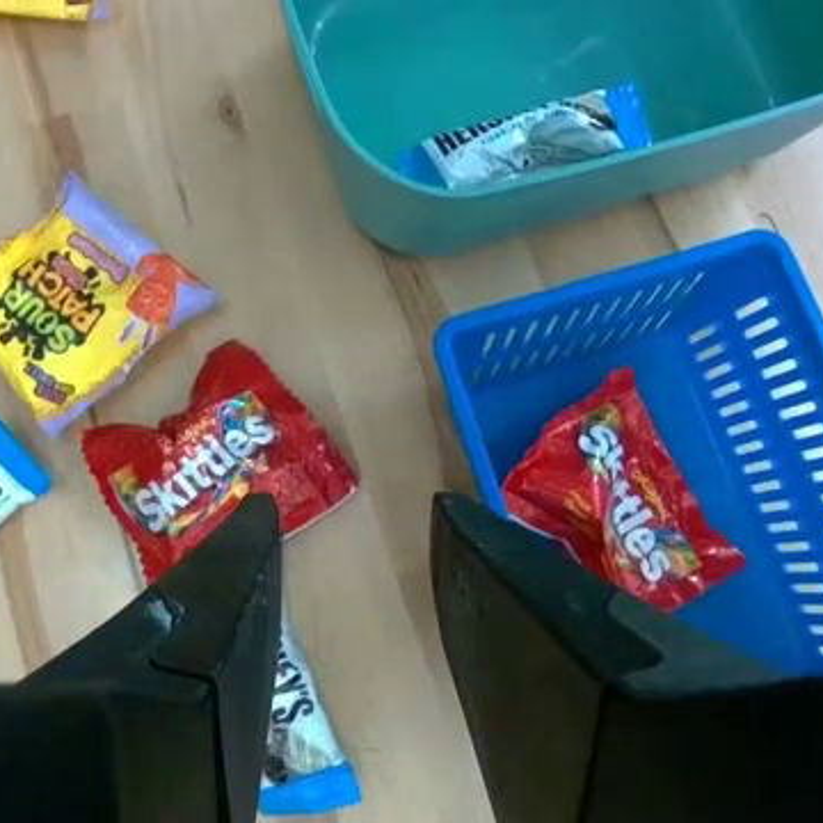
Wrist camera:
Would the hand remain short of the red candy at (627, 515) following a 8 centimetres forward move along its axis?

yes

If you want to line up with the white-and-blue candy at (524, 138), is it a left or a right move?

right

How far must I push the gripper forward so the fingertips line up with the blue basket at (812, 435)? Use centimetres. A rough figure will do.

approx. 11 centimetres

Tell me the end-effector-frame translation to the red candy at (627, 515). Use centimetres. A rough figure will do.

right by 10 centimetres, down by 7 centimetres and forward by 13 centimetres

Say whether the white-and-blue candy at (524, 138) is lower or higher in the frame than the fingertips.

higher

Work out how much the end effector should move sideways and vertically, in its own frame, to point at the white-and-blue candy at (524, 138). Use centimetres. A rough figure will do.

right by 7 centimetres and up by 5 centimetres

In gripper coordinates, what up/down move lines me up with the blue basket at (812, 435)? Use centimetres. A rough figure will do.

down by 3 centimetres

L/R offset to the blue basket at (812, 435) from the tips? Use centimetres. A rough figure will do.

right by 14 centimetres

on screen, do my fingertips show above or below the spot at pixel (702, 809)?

above

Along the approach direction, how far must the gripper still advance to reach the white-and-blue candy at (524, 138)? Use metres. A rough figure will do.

approx. 0.19 metres

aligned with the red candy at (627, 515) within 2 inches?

no

